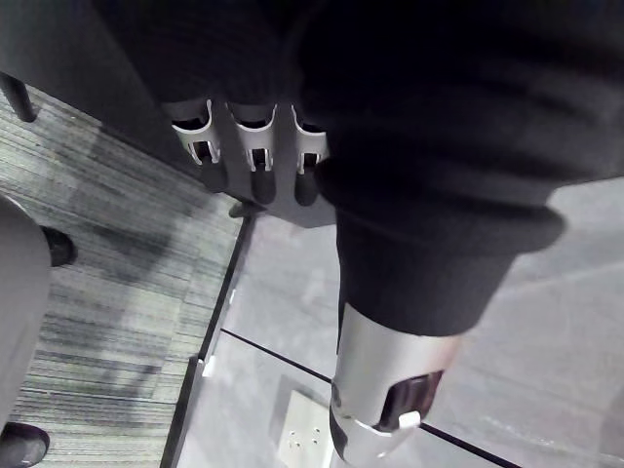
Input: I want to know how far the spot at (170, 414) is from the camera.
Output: 61.6 cm
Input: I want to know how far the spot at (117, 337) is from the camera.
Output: 56.0 cm
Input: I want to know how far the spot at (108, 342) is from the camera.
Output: 55.0 cm
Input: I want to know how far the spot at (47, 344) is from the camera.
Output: 49.6 cm
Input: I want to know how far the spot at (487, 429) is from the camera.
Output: 23.4 cm
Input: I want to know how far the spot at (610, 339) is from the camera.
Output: 19.3 cm
